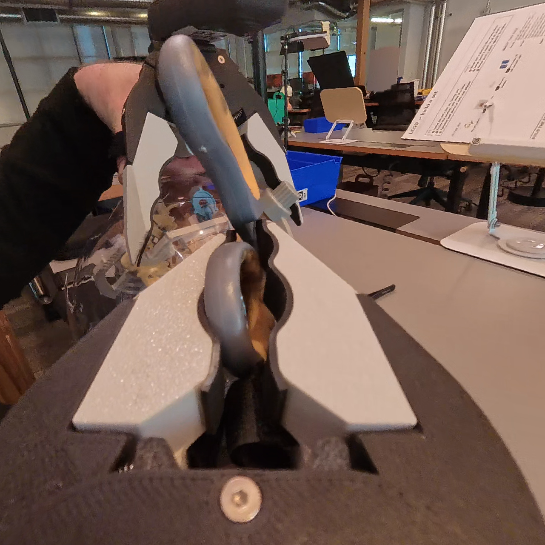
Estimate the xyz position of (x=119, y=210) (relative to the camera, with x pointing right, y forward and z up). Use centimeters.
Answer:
(-13.9, 29.5, 5.6)

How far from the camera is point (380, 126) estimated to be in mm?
4409

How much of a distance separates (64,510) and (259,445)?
0.156 ft

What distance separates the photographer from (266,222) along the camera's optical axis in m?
0.129

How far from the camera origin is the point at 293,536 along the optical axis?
0.155 feet

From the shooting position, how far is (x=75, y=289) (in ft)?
0.850

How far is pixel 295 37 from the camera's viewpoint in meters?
2.318

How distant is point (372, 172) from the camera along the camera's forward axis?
10.498 ft

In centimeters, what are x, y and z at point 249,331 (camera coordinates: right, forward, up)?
(-0.8, 10.6, -1.8)

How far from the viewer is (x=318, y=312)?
0.090m

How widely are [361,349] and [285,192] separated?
22.3cm

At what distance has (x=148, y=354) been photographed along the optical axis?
0.246 ft

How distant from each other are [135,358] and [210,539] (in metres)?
0.039

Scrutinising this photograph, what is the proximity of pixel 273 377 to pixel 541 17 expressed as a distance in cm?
82.9

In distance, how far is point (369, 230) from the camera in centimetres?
72.8

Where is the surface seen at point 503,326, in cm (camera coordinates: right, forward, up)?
(27.5, 44.1, -6.4)
